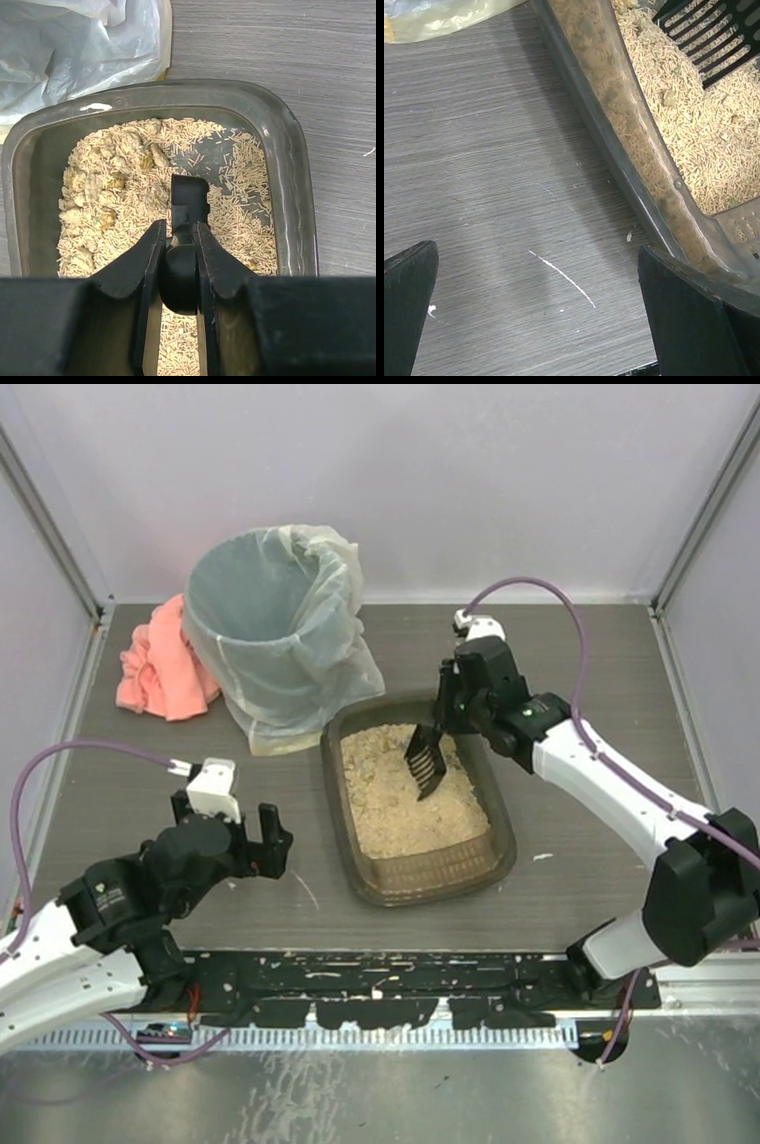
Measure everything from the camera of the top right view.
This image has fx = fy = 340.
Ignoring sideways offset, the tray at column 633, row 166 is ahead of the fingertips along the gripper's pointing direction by 108 millimeters.
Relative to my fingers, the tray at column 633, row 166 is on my right.
